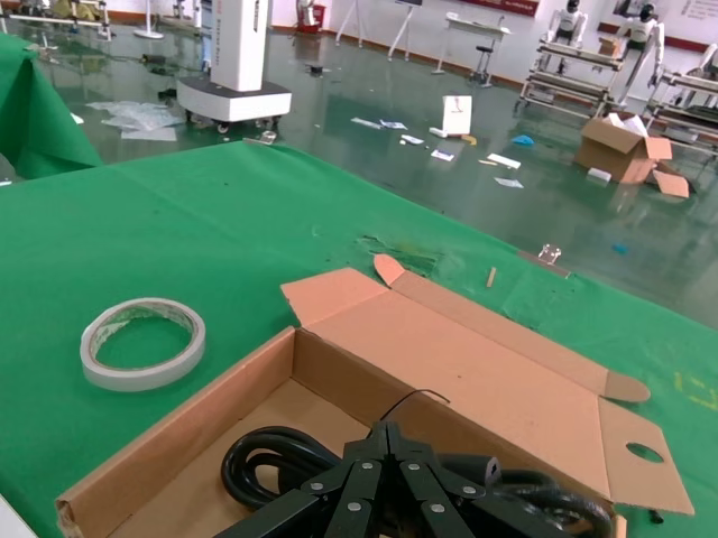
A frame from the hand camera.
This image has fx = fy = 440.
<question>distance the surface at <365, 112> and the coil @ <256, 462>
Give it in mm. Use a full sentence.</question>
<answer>A string stretched from the surface at <365, 112> to the coil @ <256, 462> would measure 4205 mm.</answer>
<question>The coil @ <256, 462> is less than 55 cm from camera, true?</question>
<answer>Yep.</answer>
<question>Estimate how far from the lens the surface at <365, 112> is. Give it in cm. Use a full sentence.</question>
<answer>Seen from the camera, the surface at <365, 112> lies at a depth of 414.0 cm.</answer>
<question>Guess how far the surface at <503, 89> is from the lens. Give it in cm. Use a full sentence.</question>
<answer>The distance from the camera to the surface at <503, 89> is 607.2 cm.</answer>
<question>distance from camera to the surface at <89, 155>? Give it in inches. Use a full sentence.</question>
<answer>The surface at <89, 155> lies at roughly 45.7 in from the camera.</answer>
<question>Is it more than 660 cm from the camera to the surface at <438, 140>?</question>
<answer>Nope.</answer>
